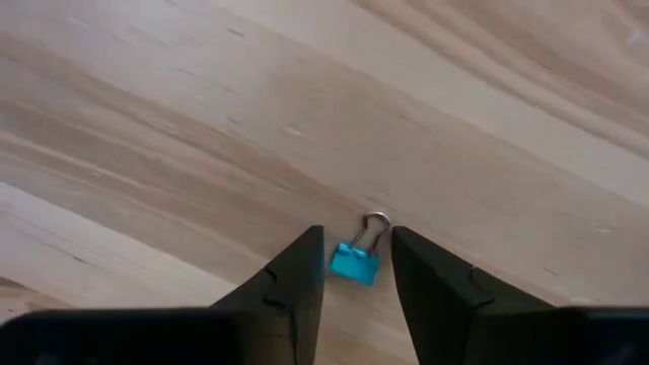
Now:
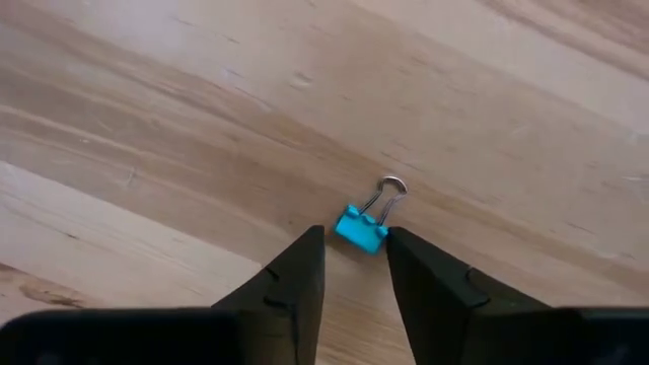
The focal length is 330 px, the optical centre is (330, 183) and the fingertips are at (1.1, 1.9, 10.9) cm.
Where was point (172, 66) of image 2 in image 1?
[175, 111]
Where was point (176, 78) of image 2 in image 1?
[179, 122]
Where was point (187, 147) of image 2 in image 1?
[187, 184]
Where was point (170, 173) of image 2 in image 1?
[171, 206]
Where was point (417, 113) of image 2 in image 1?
[399, 163]
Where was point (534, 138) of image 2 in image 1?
[508, 190]
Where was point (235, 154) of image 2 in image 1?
[231, 192]
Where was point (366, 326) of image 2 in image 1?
[356, 356]
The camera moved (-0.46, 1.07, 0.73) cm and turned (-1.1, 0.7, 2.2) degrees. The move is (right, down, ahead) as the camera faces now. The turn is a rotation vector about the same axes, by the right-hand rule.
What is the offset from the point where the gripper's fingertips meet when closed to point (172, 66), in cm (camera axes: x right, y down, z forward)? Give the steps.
Same point in image 1: (175, 111)
Lens distortion: small
Corrected for the turn = (175, 111) rotated by (1.1, -0.7, -2.2) degrees = (167, 110)
Parallax in y = 110 - 66 = 44 px
Pixels from centre = 110 - 183 = -73 px
Depth = (focal length × move down - pixels from centre × move ahead) / parallax = (330 × 1.07 - (-73) × 0.73) / 44 = (353.1 - (-53.29)) / 44 = 406.39 / 44 = 9.2 cm
Right of the camera = (x - centre x) × depth / focal length = (172 - 330) × 9.2 / 330 = -4.4 cm
Down from the camera = (y - centre y) × depth / focal length = (66 - 183) × 9.2 / 330 = -3.3 cm
From the fingertips = (right, down, depth) - fingertips = (-4.4, -3.3, 9.2) - (1.1, 1.9, 10.9) = (-5.5, -5.2, -1.7) cm
Between the fingers? no
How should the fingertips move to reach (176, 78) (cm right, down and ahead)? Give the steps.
Same point in image 1: (179, 122)
Lens distortion: small
Corrected for the turn = (179, 122) rotated by (1.1, -0.7, -2.2) degrees = (171, 121)
Parallax in y = 121 - 78 = 43 px
Pixels from centre = 121 - 183 = -62 px
Depth = (focal length × move down - pixels from centre × move ahead) / parallax = (330 × 1.07 - (-62) × 0.73) / 43 = (353.1 - (-45.26)) / 43 = 398.36 / 43 = 9.3 cm
Right of the camera = (x - centre x) × depth / focal length = (176 - 330) × 9.3 / 330 = -4.3 cm
Down from the camera = (y - centre y) × depth / focal length = (78 - 183) × 9.3 / 330 = -3.0 cm
From the fingertips = (right, down, depth) - fingertips = (-4.3, -3.0, 9.3) - (1.1, 1.9, 10.9) = (-5.4, -4.9, -1.6) cm
Between the fingers? no
